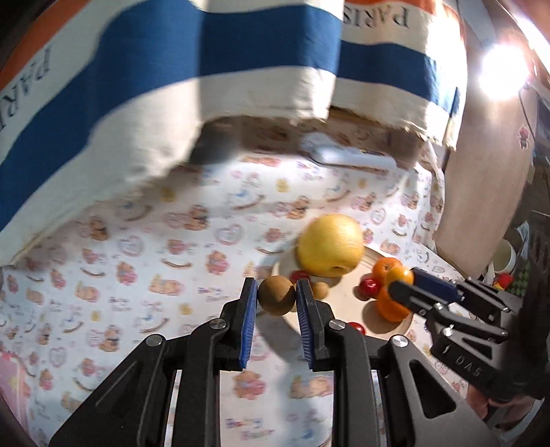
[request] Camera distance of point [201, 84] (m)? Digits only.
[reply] 0.136
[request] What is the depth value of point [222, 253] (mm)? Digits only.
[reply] 280
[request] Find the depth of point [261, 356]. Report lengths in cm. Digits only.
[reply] 19.0
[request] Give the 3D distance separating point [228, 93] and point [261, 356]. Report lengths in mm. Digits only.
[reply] 258
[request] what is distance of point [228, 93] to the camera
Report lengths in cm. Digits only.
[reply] 15.9
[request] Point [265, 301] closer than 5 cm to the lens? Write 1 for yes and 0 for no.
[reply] 0
